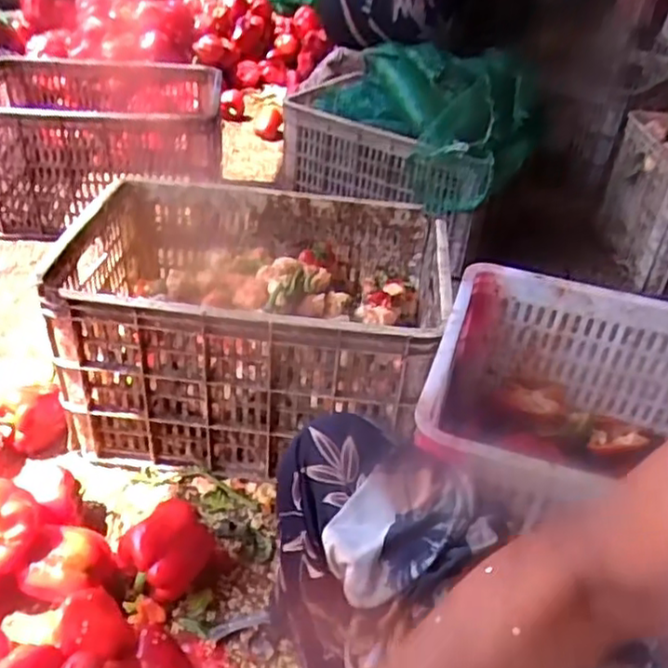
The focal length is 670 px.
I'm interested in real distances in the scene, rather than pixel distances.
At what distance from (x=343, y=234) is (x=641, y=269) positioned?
0.727 m

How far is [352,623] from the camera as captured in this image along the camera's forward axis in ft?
1.569

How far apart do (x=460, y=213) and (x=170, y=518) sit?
33.75 inches

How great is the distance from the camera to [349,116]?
4.946 ft

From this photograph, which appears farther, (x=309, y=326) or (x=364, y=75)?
(x=364, y=75)

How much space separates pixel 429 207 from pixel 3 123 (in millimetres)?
869

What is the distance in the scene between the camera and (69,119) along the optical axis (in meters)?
1.375

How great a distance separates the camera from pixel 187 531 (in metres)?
0.798

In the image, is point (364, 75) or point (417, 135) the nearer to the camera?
point (417, 135)

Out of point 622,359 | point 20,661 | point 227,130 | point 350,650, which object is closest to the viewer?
point 350,650

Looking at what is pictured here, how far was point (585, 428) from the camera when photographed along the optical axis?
91.5 centimetres

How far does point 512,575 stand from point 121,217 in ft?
3.028

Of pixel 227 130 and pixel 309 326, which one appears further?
pixel 227 130

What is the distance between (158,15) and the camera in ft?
6.646

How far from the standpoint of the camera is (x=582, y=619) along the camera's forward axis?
0.374 metres

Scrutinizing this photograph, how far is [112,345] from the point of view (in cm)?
84.4

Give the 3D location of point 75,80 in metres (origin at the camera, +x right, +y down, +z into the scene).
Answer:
(-0.668, -0.656, 1.733)

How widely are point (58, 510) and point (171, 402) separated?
19.5 cm

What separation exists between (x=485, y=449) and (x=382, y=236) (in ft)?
1.857

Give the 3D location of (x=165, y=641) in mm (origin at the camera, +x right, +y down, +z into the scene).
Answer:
(-186, 339, 738)

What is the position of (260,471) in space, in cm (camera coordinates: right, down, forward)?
(-10.6, 19.8, 96.7)

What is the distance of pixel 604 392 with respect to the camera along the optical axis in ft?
3.184

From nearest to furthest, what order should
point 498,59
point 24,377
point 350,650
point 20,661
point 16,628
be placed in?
point 350,650
point 20,661
point 16,628
point 24,377
point 498,59
